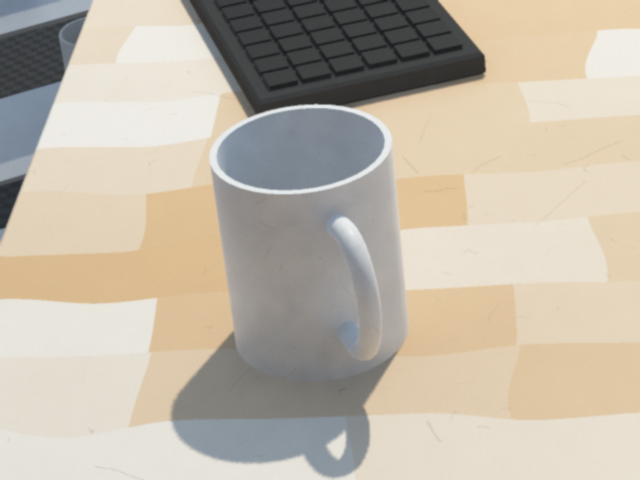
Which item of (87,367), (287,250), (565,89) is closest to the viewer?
(287,250)

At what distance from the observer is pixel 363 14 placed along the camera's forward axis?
1209 mm

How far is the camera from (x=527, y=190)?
1.053 m

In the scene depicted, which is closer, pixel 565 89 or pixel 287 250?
pixel 287 250

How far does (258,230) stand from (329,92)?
10.35 inches

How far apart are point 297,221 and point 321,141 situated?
76 millimetres

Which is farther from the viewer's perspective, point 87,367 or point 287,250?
point 87,367

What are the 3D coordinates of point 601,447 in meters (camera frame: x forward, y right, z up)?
(0.868, 0.116, -0.086)

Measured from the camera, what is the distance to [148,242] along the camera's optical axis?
41.19 inches

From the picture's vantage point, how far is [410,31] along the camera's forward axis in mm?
1184

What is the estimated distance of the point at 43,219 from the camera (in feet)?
3.531

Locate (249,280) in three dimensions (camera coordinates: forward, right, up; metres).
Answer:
(0.914, -0.031, -0.018)

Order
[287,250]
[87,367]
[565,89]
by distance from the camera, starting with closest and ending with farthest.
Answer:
1. [287,250]
2. [87,367]
3. [565,89]

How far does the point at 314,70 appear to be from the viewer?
115.4cm

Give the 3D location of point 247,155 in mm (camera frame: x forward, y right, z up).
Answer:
(945, -33, 38)

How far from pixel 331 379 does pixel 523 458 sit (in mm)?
104

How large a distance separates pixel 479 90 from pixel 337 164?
215mm

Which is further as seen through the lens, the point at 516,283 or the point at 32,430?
the point at 516,283

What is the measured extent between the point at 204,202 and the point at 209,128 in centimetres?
8.0

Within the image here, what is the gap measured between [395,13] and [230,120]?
0.416 ft

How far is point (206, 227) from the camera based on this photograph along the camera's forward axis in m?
1.053

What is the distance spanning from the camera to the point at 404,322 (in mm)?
947

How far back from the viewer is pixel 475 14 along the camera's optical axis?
123.4 cm
